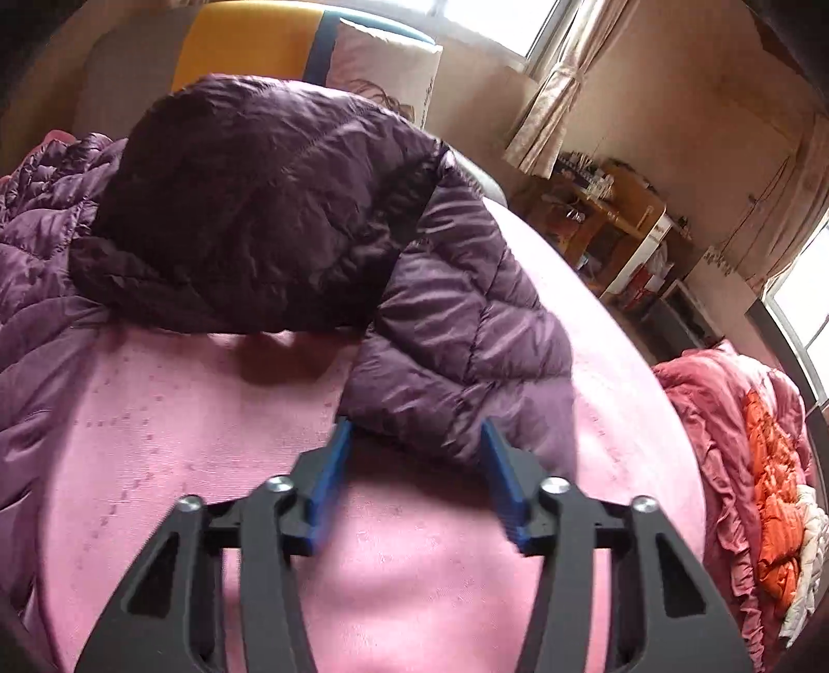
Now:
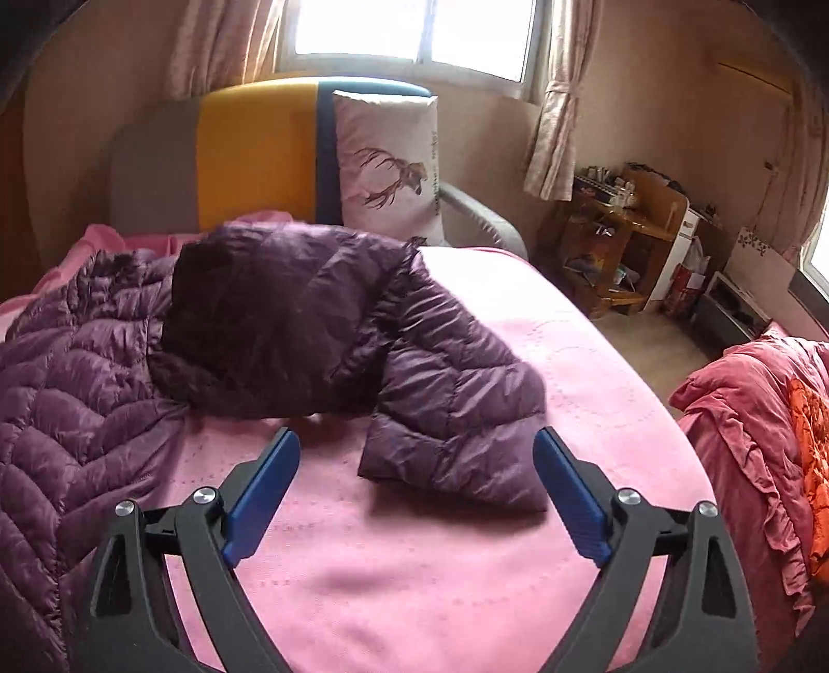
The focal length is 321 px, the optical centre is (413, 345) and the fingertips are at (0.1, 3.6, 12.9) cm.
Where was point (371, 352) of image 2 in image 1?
[377, 254]
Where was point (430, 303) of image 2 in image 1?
[463, 208]
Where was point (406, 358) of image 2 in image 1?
[425, 266]
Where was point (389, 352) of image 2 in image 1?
[402, 255]
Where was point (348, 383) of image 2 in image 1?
[339, 294]
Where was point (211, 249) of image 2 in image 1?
[184, 98]
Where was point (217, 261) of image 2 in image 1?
[189, 112]
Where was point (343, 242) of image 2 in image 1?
[364, 111]
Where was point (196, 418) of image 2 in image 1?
[117, 328]
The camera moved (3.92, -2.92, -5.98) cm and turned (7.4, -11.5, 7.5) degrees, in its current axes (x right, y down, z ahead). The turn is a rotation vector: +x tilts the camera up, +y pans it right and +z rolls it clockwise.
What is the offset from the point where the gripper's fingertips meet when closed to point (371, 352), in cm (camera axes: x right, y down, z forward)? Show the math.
Match in image 1: (377, 254)
Lens distortion: small
Without the rotation = (377, 254) rotated by (-7.4, 11.5, -7.5) degrees = (433, 299)
Parallax in x = 433 - 371 = 62 px
Pixels from centre = 433 - 413 = 20 px
Depth = (focal length · move right - pixels from centre · move ahead) / parallax = (321 · 3.92 - 20 · (-5.98)) / 62 = (1258.32 - (-119.6)) / 62 = 1377.92 / 62 = 22.2 cm
Right of the camera = (x - centre x) · depth / focal length = (371 - 413) · 22.2 / 321 = -2.9 cm
Down from the camera = (y - centre y) · depth / focal length = (352 - 345) · 22.2 / 321 = 0.5 cm
From the fingertips = (right, down, depth) - fingertips = (-2.9, 0.5, 22.2) - (0.1, 3.6, 12.9) = (-3.0, -3.1, 9.3) cm
Is that point where the fingertips would close? no
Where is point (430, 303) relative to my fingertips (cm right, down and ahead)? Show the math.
Match in image 1: (463, 208)
Lens distortion: small
Without the rotation = (463, 208) rotated by (-7.4, 11.5, -7.5) degrees = (512, 240)
Parallax in x = 512 - 430 = 82 px
Pixels from centre = 512 - 413 = 99 px
Depth = (focal length · move right - pixels from centre · move ahead) / parallax = (321 · 3.92 - 99 · (-5.98)) / 82 = (1258.32 - (-592.02)) / 82 = 1850.34 / 82 = 22.6 cm
Right of the camera = (x - centre x) · depth / focal length = (430 - 413) · 22.6 / 321 = 1.2 cm
Down from the camera = (y - centre y) · depth / focal length = (303 - 345) · 22.6 / 321 = -3.0 cm
From the fingertips = (right, down, depth) - fingertips = (1.2, -3.0, 22.6) - (0.1, 3.6, 12.9) = (1.1, -6.6, 9.7) cm
Is that point where the fingertips would close? no
